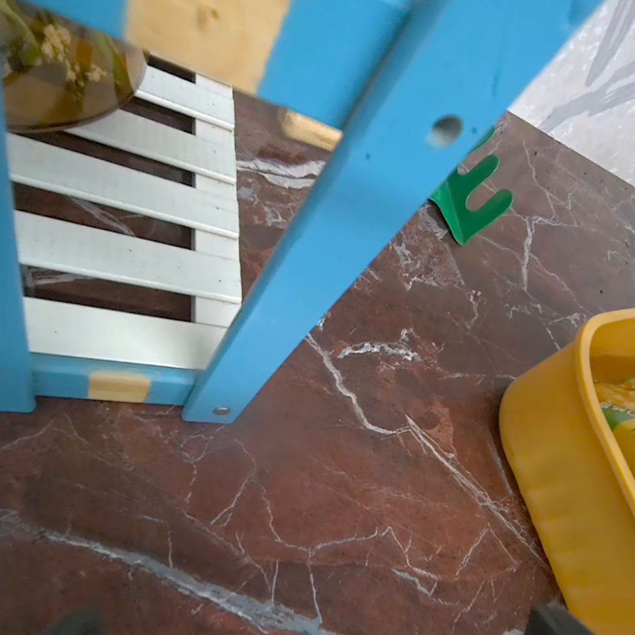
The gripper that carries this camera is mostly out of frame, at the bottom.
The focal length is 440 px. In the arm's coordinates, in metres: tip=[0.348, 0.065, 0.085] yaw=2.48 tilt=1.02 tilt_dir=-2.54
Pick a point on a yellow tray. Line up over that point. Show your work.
Yellow tray: pixel (620, 582)
Where the gripper would land: (218, 629)
Gap right in the picture ≈ 0.170 m
Gap up in the picture ≈ 0.016 m
Picture right, in the arm's axes = (cos(yaw), sin(yaw)) = (cos(2.48), sin(2.48)) = (-0.789, 0.614)
Picture up, in the arm's axes = (-sin(yaw), cos(yaw)) = (-0.614, -0.789)
Move = gap right · picture right + gap up · picture up = 0.170 · (-0.789, 0.614) + 0.016 · (-0.614, -0.789) = (-0.144, 0.092) m
Goal = tip + move = (0.348, 0.065) + (-0.144, 0.092) = (0.204, 0.157) m
Length of the move = √((-0.144)² + 0.092²) = 0.171 m
Already lined up (within 0.02 m)? 0.171 ≥ 0.02, so no
